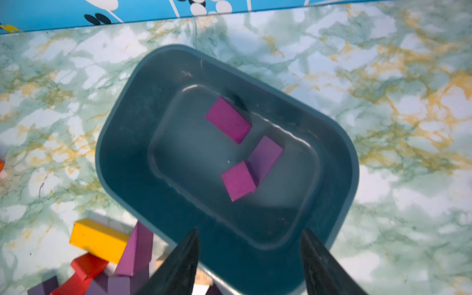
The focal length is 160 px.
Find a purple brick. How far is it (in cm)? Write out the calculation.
Location: (222, 115)
Opposite edges: (212, 106), (246, 134)
Size in the image = sqrt((246 - 212)^2 + (134 - 106)^2) = 44 px
Physical size: about 5.4 cm
Depth = focal length * physical size / size in the image = 160 * 5.4 / 44 = 19.6 cm
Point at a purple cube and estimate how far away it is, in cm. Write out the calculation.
Location: (266, 154)
Opposite edges: (251, 153), (271, 167)
Size in the image = sqrt((271 - 251)^2 + (167 - 153)^2) = 24 px
Physical size: about 2.9 cm
Depth = focal length * physical size / size in the image = 160 * 2.9 / 24 = 19.3 cm
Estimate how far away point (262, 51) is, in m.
0.23
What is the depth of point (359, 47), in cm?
21.6
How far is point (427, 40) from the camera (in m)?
0.21
